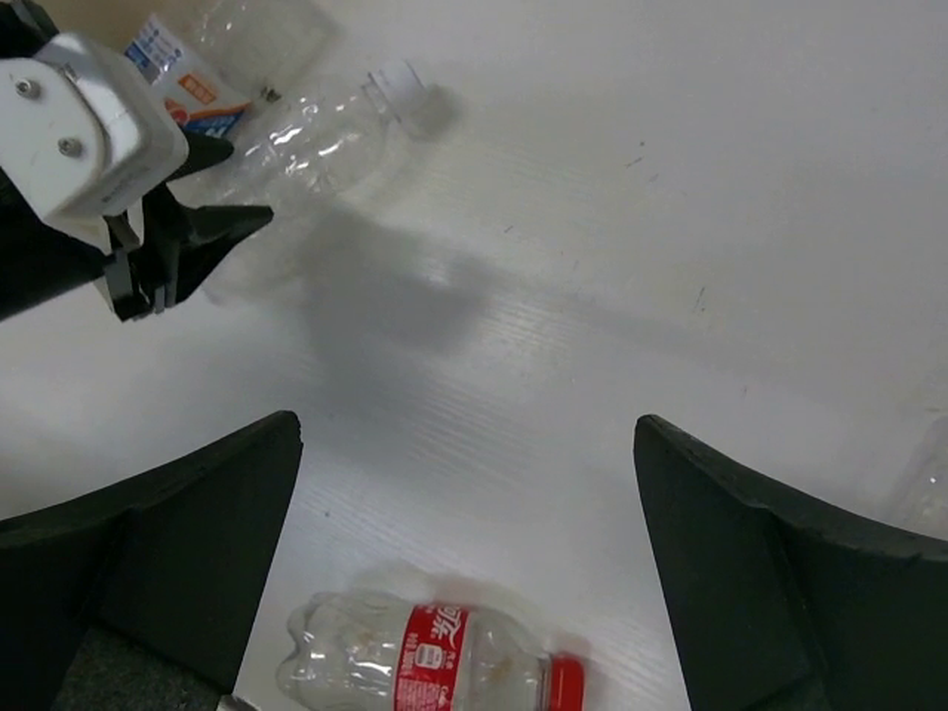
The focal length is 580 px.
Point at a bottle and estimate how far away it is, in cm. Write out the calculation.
Position in the image: (374, 651)
Opposite edges: (295, 651), (542, 651)
Apparent size = 542 - 295 = 247 px
Real size ≈ 13.6 cm
Distance from the camera = focal length × real size / apparent size = 580 × 13.6 / 247 = 31.9 cm
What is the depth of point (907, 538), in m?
0.07
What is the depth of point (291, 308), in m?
0.39
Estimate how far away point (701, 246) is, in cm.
31.5
